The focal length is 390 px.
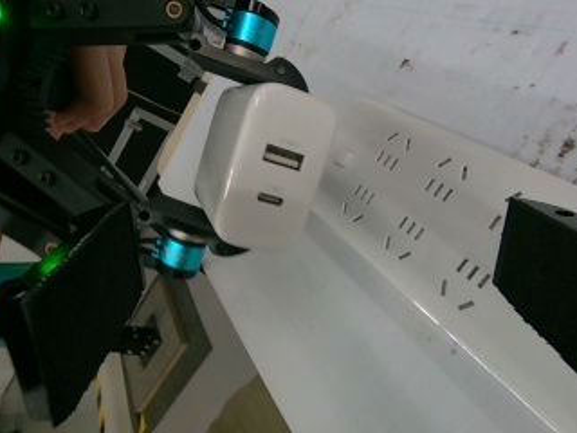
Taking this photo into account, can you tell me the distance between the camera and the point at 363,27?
342 millimetres

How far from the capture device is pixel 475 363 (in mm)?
201

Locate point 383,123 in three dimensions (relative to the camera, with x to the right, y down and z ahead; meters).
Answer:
(0.061, -0.060, 0.255)

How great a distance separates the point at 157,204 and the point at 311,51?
30.8 cm

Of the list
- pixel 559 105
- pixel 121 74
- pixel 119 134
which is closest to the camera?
pixel 121 74

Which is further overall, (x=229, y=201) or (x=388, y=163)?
(x=388, y=163)

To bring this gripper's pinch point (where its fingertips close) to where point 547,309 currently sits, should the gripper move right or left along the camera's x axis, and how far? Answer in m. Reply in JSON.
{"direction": "right", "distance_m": 0.049}

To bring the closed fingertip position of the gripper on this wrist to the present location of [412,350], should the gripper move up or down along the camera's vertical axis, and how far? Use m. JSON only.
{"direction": "down", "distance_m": 0.071}

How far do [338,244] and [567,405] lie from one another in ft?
0.536

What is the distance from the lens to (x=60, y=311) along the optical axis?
64mm

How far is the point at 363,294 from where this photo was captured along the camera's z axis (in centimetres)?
26.1

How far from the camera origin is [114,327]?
80 mm

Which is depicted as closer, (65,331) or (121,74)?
(65,331)

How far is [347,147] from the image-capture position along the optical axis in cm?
27.2

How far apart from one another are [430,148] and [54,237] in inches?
7.51

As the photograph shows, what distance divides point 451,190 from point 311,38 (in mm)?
256

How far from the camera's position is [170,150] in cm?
61.6

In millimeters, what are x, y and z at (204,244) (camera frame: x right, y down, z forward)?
(-29, 9, 132)

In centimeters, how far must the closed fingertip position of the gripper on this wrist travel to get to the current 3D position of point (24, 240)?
9.4

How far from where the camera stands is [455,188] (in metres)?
0.207

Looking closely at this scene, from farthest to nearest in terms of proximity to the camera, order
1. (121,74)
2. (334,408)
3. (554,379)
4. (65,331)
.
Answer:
(334,408)
(121,74)
(554,379)
(65,331)

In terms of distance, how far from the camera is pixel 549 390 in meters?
0.154

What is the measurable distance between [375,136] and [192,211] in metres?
0.160

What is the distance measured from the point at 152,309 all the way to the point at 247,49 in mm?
2037

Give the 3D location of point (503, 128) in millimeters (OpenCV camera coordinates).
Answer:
(124, -50, 227)

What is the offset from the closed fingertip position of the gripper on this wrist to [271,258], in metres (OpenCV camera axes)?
(-0.021, 0.030, 0.224)

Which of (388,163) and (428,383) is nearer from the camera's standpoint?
(428,383)
